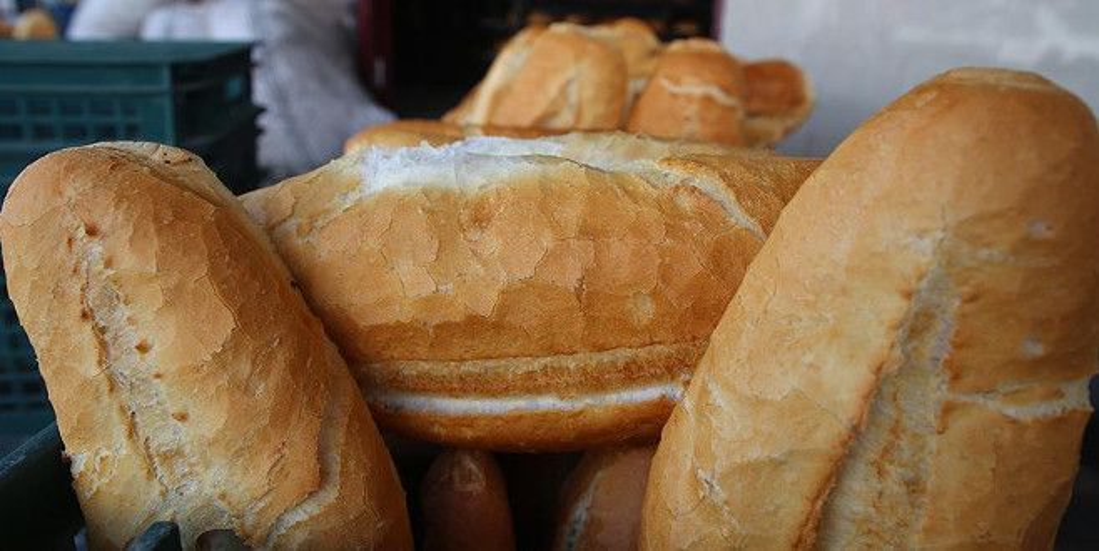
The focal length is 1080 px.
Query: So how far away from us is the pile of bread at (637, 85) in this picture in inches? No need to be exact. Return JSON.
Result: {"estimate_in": 40}
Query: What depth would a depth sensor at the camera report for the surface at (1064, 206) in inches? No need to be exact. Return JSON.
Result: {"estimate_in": 15}
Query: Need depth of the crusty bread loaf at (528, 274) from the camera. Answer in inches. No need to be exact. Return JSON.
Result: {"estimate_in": 19}
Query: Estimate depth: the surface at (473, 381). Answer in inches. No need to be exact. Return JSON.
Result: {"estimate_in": 20}
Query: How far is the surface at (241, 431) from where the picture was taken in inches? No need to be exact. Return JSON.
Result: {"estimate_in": 17}
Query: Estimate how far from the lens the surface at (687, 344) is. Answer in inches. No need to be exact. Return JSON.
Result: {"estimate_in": 20}
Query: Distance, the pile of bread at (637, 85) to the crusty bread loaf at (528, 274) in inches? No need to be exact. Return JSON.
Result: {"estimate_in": 22}
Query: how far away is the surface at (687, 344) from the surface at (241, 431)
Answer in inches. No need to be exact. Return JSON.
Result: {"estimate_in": 8}
